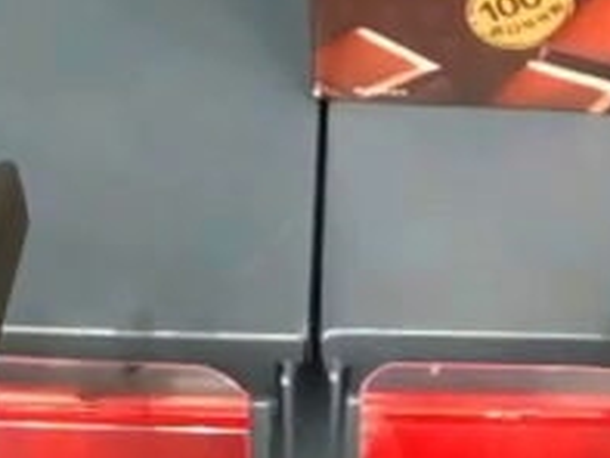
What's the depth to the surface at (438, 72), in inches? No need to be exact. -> 8
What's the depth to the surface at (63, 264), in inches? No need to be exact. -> 8
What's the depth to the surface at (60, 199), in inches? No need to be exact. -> 8
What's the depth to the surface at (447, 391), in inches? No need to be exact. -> 7
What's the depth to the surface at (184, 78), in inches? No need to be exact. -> 9
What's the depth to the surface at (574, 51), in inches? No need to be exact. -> 8
